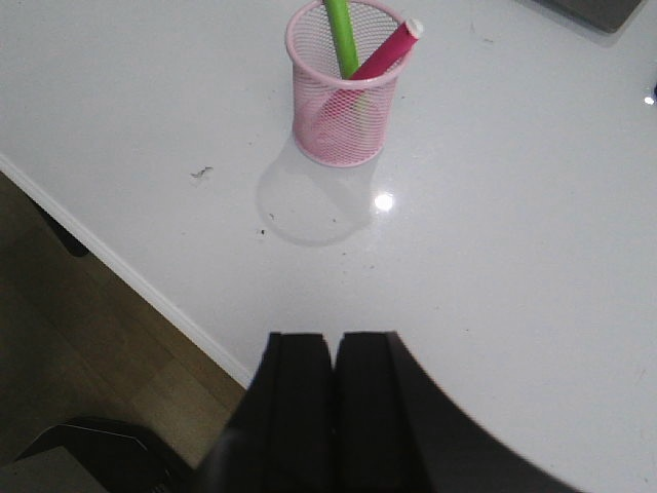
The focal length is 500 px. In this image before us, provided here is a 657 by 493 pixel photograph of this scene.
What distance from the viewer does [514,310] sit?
37.3 centimetres

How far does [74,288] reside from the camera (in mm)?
1233

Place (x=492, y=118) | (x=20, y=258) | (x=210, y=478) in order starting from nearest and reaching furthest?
(x=210, y=478)
(x=492, y=118)
(x=20, y=258)

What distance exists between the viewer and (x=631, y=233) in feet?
1.334

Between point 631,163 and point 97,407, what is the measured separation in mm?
1108

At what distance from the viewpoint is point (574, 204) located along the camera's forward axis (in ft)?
1.369

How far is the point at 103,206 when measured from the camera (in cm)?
39.8

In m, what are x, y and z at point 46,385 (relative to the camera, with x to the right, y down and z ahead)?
(-0.618, 0.335, 1.131)

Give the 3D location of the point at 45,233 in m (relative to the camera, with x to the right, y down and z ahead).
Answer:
(-0.711, -0.002, 1.296)

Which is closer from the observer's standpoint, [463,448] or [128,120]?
[463,448]

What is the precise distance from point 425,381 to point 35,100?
46.5 cm

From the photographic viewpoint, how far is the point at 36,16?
48.9 cm

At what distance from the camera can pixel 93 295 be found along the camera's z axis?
1.226 meters

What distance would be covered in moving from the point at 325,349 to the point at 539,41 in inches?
19.59

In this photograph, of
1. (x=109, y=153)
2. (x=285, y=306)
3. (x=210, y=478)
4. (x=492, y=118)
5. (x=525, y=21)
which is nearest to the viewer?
(x=210, y=478)

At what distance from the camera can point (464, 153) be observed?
0.436 m

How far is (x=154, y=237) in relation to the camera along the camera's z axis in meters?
0.388

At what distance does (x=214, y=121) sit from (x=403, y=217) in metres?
0.185

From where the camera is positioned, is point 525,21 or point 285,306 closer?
point 285,306

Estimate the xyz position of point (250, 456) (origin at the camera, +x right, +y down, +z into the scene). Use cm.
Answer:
(-1.1, 3.3, 7.6)

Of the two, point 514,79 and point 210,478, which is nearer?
point 210,478

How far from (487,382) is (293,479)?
1.008 ft

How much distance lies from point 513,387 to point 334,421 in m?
0.298
